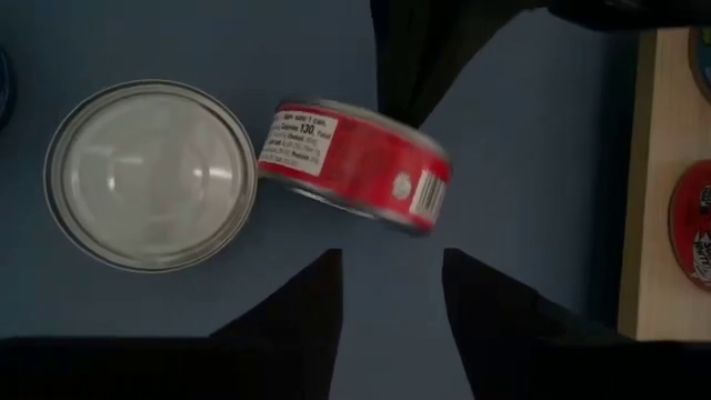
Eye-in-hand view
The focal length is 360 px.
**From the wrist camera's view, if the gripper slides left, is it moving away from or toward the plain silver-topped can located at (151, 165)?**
toward

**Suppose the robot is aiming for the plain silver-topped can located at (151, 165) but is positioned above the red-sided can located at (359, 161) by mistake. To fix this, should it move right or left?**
left

